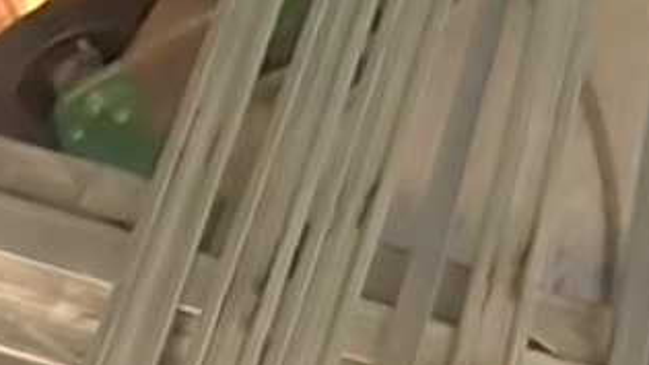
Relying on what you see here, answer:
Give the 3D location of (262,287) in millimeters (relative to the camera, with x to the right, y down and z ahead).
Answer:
(-38, 64, 799)

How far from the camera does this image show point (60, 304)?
0.848m

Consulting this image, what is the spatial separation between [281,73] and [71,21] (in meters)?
0.589

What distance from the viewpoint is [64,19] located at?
4.595ft

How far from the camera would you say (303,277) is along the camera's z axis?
2.642 feet

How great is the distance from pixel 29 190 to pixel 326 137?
204 millimetres

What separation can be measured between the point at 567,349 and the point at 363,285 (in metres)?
0.149

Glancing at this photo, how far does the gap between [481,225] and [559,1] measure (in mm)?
190

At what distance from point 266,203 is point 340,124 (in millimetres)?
77

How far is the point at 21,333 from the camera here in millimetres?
837

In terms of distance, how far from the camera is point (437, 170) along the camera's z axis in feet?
2.786

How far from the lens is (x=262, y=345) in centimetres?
78.1

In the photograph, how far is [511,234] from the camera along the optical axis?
832mm

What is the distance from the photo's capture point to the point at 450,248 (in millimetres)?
822

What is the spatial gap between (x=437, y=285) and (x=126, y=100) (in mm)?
710

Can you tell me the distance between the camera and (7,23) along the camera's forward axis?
138.5 cm

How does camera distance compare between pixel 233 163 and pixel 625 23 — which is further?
pixel 625 23

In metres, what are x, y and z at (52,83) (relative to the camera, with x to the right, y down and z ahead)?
(-0.297, -0.108, 1.416)

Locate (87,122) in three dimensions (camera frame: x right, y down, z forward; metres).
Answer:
(-0.260, -0.066, 1.426)
